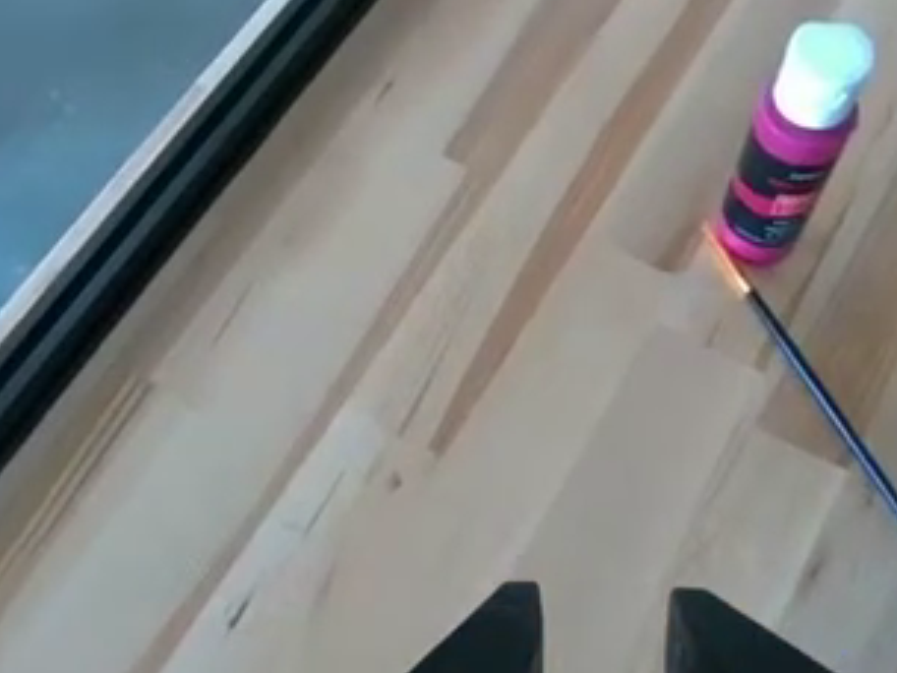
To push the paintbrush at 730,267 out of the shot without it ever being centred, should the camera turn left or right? Left
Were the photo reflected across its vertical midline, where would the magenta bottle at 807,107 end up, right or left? Left
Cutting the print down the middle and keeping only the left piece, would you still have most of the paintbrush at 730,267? No
